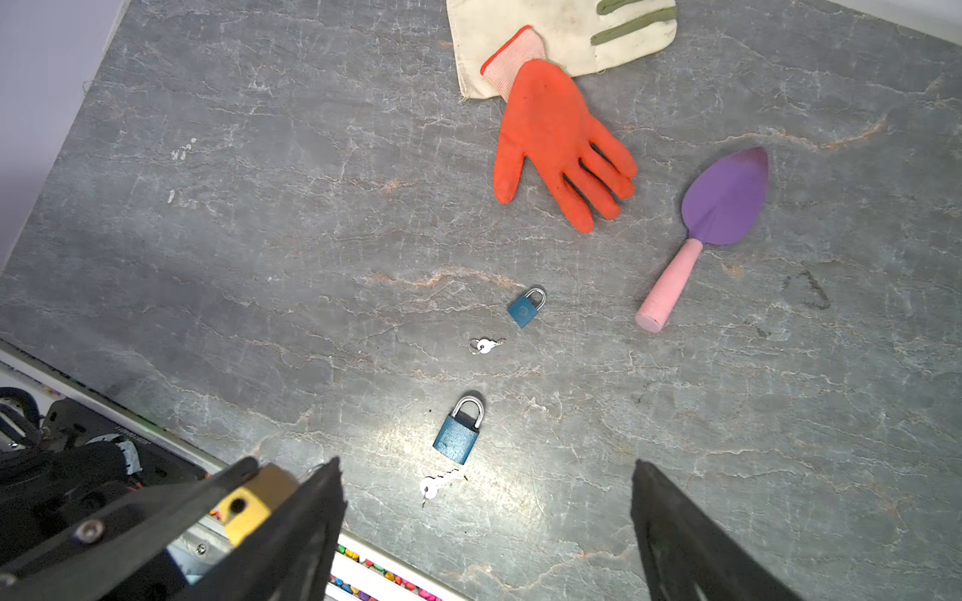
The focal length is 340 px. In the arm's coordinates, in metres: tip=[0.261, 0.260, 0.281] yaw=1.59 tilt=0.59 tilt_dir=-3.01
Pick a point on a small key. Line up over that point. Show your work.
Small key: at (486, 346)
Spot straight below the gripper: (501, 370)
Offset right in the image ≈ -0.015 m
Offset up in the image ≈ 0.024 m
Image right, in the arm's axes = (cos(yaw), sin(yaw)) = (cos(1.59), sin(1.59)) = (-0.019, 1.000)
Image up, in the arm's axes = (-sin(yaw), cos(yaw)) = (-1.000, -0.019)
Move = offset right · image right + offset up · image up = -0.015 · (-0.019, 1.000) + 0.024 · (-1.000, -0.019) = (-0.024, -0.015) m
Target = tip + move = (0.261, 0.260) + (-0.024, -0.015) = (0.237, 0.245) m
Length of the move = √((-0.024)² + (-0.015)²) = 0.028 m
Lined up before the move (within 0.02 m)? 0.028 ≥ 0.02, so no
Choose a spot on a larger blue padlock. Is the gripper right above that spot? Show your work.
Larger blue padlock: at (459, 432)
Spot straight below the gripper: (501, 370)
Offset right in the image ≈ -0.043 m
Offset up in the image ≈ -0.057 m
Image right, in the arm's axes = (cos(yaw), sin(yaw)) = (cos(1.59), sin(1.59)) = (-0.019, 1.000)
Image up, in the arm's axes = (-sin(yaw), cos(yaw)) = (-1.000, -0.019)
Move = offset right · image right + offset up · image up = -0.043 · (-0.019, 1.000) + (-0.057) · (-1.000, -0.019) = (0.058, -0.042) m
Target = tip + move = (0.261, 0.260) + (0.058, -0.042) = (0.319, 0.218) m
Length of the move = √(0.058² + (-0.042)²) = 0.072 m
Lined up (within 0.02 m)? 0.072 ≥ 0.02, so no
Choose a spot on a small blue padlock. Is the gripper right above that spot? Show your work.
Small blue padlock: at (526, 308)
Spot straight below the gripper: (501, 370)
Offset right in the image ≈ 0.028 m
Offset up in the image ≈ 0.061 m
Image right, in the arm's axes = (cos(yaw), sin(yaw)) = (cos(1.59), sin(1.59)) = (-0.019, 1.000)
Image up, in the arm's axes = (-sin(yaw), cos(yaw)) = (-1.000, -0.019)
Move = offset right · image right + offset up · image up = 0.028 · (-0.019, 1.000) + 0.061 · (-1.000, -0.019) = (-0.062, 0.027) m
Target = tip + move = (0.261, 0.260) + (-0.062, 0.027) = (0.199, 0.287) m
Length of the move = √((-0.062)² + 0.027²) = 0.068 m
Lined up (within 0.02 m)? 0.068 ≥ 0.02, so no
